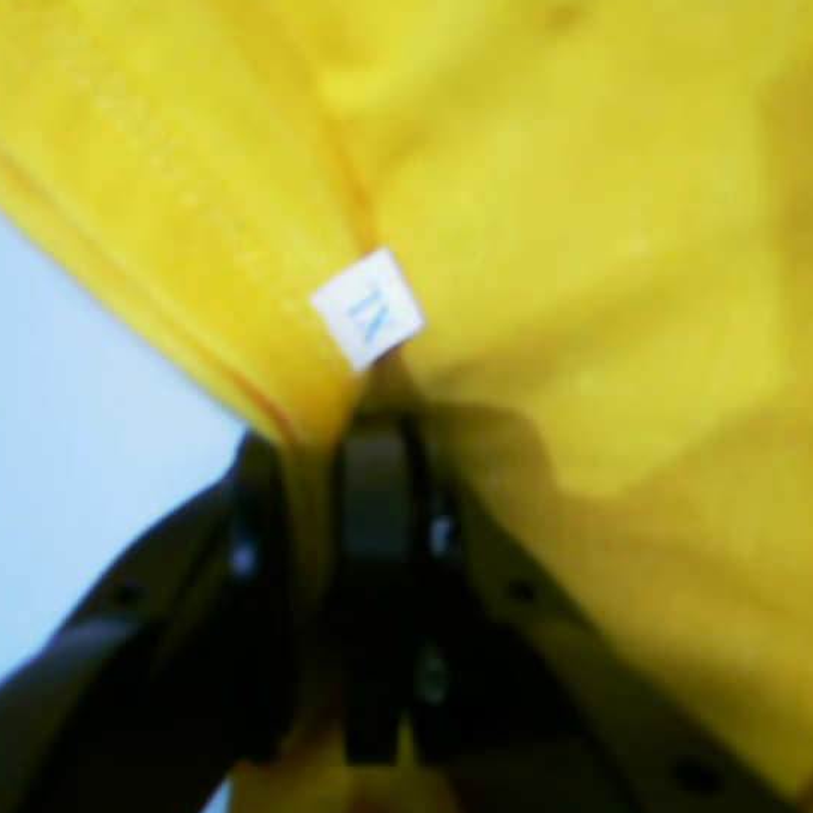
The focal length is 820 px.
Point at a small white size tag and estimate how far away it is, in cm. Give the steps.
Position in the image: (370, 309)
Edge pixels: (331, 334), (409, 285)
Size in the image = sqrt((409 - 331)**2 + (334 - 285)**2) = 92 px
Real size ~ 1.2 cm
Distance from the camera = focal length * real size / size in the image = 820 * 1.2 / 92 = 10.7 cm
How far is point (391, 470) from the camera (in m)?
0.096
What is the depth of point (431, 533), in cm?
9.3
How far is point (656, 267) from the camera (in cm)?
10.3
